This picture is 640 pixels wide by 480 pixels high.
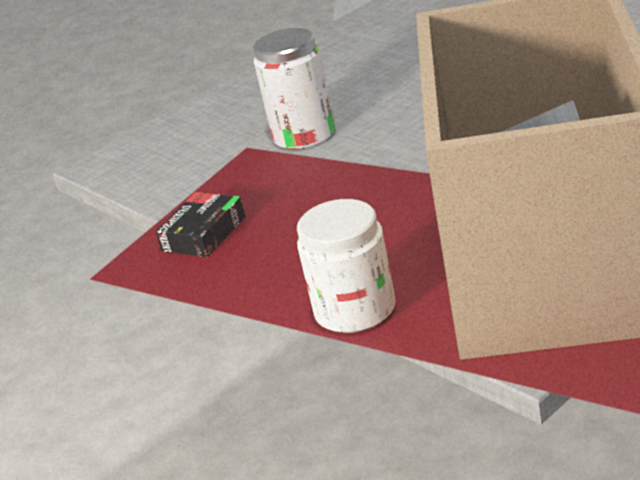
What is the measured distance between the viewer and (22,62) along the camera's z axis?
4.149 m

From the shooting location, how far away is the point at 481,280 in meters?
1.001

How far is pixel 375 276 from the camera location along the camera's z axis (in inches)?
42.77

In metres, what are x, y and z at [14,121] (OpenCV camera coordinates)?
(-0.990, -0.384, 3.705)

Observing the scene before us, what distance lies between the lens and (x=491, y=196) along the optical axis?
955 mm

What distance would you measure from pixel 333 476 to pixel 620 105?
1.115 metres

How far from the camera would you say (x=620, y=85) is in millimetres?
1113

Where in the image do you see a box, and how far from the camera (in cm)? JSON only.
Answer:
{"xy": [200, 224], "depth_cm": 129.1}

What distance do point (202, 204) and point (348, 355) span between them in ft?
3.512

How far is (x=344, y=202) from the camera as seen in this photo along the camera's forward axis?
3.643ft

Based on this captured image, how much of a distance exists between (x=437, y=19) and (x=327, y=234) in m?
0.272

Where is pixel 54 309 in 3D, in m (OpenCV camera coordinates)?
(-0.628, 0.164, 2.707)

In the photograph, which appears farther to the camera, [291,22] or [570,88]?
[291,22]

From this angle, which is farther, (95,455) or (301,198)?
(95,455)

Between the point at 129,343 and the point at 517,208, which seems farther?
the point at 129,343

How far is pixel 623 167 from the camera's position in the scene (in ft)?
3.066

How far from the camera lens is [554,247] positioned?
97.9 cm

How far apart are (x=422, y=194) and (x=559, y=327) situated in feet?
1.075
